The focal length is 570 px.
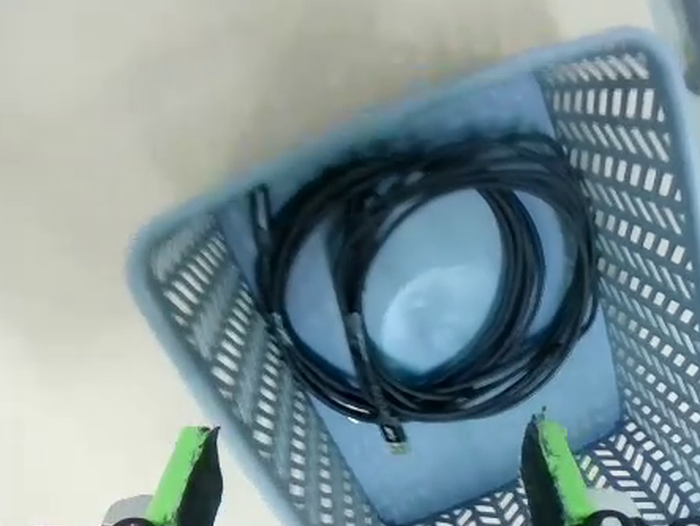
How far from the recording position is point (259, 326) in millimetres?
316

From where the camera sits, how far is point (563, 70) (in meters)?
0.264

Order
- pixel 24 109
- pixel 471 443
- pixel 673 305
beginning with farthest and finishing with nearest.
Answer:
1. pixel 471 443
2. pixel 24 109
3. pixel 673 305

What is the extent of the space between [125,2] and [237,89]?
81 mm

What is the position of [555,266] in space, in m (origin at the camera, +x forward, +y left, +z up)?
(0.340, -0.127, -0.002)

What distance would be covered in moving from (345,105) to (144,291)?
16.0 cm

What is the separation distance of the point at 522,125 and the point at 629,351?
0.160 metres

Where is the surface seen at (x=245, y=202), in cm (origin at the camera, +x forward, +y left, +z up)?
(30.9, 5.7, 3.3)

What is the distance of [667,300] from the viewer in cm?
25.9

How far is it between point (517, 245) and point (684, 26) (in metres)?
1.208

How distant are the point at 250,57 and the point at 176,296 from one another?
14.3 cm

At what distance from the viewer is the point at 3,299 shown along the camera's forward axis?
1.050ft

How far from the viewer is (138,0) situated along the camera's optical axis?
0.272m

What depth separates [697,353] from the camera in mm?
247

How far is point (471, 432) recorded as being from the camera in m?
0.374

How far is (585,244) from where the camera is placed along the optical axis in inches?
12.27

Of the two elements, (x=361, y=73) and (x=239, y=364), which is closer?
(x=239, y=364)

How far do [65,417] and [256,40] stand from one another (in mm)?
273

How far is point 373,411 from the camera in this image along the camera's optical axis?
34.8cm

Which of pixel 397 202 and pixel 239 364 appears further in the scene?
pixel 397 202

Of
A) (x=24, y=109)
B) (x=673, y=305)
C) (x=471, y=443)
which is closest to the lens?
(x=673, y=305)

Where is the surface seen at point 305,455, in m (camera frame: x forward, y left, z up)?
(0.293, 0.024, -0.102)

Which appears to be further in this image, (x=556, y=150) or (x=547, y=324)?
(x=547, y=324)
